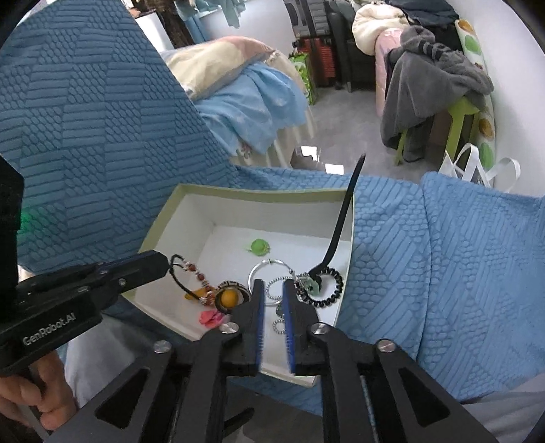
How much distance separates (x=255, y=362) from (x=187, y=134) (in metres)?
0.337

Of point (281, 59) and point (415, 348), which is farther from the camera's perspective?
point (281, 59)

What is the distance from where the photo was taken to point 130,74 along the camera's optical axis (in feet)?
0.656

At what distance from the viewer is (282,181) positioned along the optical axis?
387 mm

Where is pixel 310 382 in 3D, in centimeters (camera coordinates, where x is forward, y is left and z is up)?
(11.9, -2.7, -11.1)

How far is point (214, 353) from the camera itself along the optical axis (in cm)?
6.2

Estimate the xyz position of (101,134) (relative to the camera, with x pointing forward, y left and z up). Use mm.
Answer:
(191, 209, 110)

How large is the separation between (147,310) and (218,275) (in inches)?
5.30

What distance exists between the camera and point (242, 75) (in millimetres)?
458

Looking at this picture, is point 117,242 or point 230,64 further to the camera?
point 230,64

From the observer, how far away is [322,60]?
3.906 ft

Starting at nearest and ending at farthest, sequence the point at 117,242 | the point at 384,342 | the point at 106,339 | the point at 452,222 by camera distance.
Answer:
the point at 384,342 < the point at 106,339 < the point at 117,242 < the point at 452,222

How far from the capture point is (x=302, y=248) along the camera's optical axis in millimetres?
299

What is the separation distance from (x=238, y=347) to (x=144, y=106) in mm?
315

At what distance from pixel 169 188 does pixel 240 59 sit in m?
0.372

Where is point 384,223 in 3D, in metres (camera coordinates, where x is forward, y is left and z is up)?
(0.282, -0.160, -0.002)

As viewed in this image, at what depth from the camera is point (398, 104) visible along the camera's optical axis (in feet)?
2.004

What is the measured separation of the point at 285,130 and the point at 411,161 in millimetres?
565

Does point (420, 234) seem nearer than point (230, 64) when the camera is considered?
Yes

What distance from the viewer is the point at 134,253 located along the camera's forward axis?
0.801ft

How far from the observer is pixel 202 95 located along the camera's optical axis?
36.4cm

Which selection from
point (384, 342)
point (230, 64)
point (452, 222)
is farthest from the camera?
point (230, 64)

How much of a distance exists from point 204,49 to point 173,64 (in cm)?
9.0
